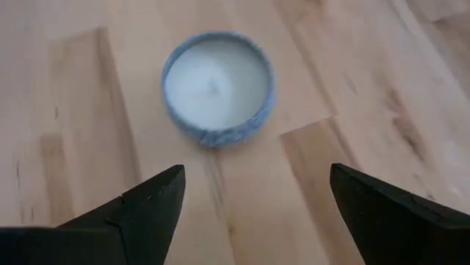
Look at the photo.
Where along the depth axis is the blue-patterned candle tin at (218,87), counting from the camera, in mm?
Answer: 131 mm
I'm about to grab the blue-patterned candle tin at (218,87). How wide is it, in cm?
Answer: 5.9 cm
